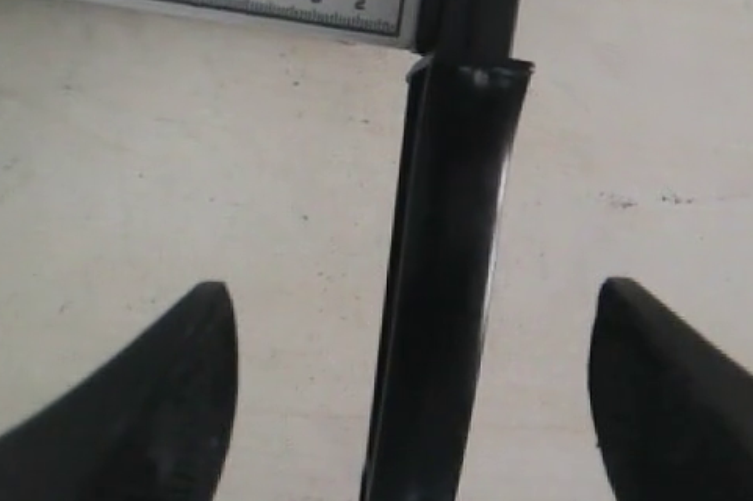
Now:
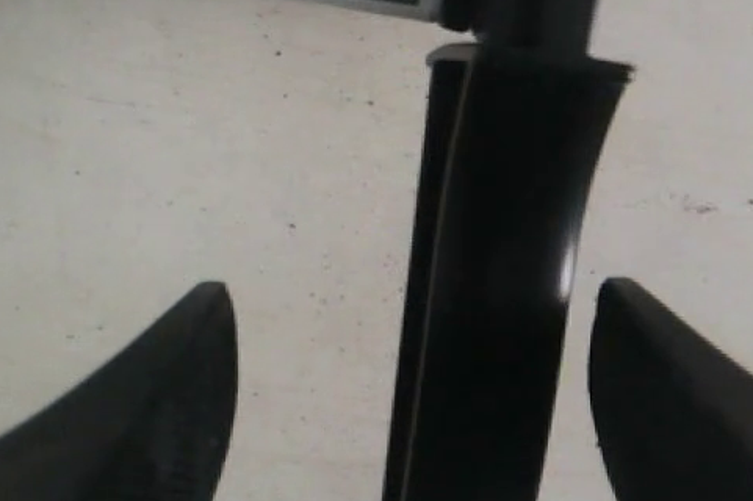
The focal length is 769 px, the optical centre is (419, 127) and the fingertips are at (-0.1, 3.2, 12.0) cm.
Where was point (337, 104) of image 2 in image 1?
[341, 122]
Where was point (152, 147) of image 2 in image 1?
[199, 156]
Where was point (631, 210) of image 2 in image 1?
[568, 206]
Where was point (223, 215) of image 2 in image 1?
[251, 209]
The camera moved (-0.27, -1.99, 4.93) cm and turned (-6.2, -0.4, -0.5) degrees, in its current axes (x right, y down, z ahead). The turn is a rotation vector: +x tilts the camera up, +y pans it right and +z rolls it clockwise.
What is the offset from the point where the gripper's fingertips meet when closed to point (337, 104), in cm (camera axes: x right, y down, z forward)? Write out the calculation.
Match in image 1: (341, 122)
Lens distortion: small
With the camera's turn undone = (341, 122) rotated by (6.2, 0.4, 0.5) degrees = (346, 38)
Shift in y = 38 - 104 = -66 px
Pixels from centre = 38 - 127 = -89 px
Depth = (focal length × move down - pixels from centre × move ahead) / shift = (769 × (-1.99) - (-89) × 4.93) / (-66) = (-1530.31 - (-438.77)) / (-66) = -1091.54 / (-66) = 16.5 cm
Right of the camera = (x - centre x) × depth / focal length = (337 - 419) × 16.5 / 769 = -1.8 cm
Down from the camera = (y - centre y) × depth / focal length = (104 - 127) × 16.5 / 769 = -0.5 cm
Offset = (right, down, depth) - fingertips = (-1.8, -0.5, 16.5) - (-0.1, 3.2, 12.0) = (-1.7, -3.7, 4.5) cm
Is that point where the fingertips would close? no
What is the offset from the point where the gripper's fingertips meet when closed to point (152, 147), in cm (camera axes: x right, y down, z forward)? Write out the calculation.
Match in image 1: (199, 156)
Lens distortion: small
With the camera's turn undone = (199, 156) rotated by (6.2, 0.4, 0.5) degrees = (205, 71)
Shift in y = 71 - 147 = -76 px
Pixels from centre = 71 - 127 = -56 px
Depth = (focal length × move down - pixels from centre × move ahead) / shift = (769 × (-1.99) - (-56) × 4.93) / (-76) = (-1530.31 - (-276.08)) / (-76) = -1254.23 / (-76) = 16.5 cm
Right of the camera = (x - centre x) × depth / focal length = (152 - 419) × 16.5 / 769 = -5.7 cm
Down from the camera = (y - centre y) × depth / focal length = (147 - 127) × 16.5 / 769 = 0.4 cm
Offset = (right, down, depth) - fingertips = (-5.7, 0.4, 16.5) - (-0.1, 3.2, 12.0) = (-5.6, -2.8, 4.5) cm
Is that point where the fingertips would close? no
